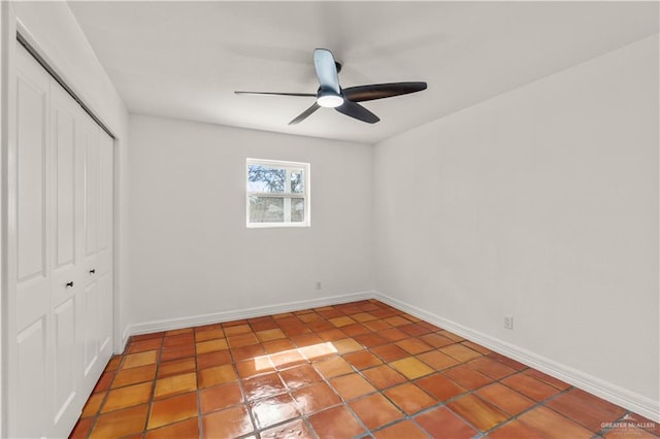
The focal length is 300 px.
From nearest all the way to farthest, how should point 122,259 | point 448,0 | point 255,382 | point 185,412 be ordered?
point 448,0 < point 185,412 < point 255,382 < point 122,259

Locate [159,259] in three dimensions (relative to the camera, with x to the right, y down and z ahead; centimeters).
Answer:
(-193, 45, 338)

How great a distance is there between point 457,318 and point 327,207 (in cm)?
220

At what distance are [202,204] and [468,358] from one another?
10.7ft

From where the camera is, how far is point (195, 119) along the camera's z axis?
342cm

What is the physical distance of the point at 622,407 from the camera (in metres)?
2.02

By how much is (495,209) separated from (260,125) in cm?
278

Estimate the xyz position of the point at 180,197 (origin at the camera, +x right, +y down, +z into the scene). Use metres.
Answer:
(-1.73, -0.26, 3.46)

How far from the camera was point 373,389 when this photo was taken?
2.25 meters

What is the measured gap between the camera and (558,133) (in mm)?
2391

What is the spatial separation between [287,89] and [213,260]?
2.18m

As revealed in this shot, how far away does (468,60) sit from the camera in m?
2.21

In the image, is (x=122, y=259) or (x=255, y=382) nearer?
(x=255, y=382)

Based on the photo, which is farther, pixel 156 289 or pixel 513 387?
pixel 156 289

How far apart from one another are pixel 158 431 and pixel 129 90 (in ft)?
8.82

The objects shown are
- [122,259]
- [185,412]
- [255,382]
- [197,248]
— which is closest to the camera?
[185,412]

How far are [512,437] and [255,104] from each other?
329 centimetres

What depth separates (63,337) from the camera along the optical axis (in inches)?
66.1

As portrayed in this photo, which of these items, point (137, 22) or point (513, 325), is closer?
point (137, 22)

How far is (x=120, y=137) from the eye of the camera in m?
2.77

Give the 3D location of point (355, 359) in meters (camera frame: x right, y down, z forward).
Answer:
(0.23, 1.28, 2.73)

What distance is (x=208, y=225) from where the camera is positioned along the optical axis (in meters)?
3.60

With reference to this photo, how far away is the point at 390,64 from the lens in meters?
2.25
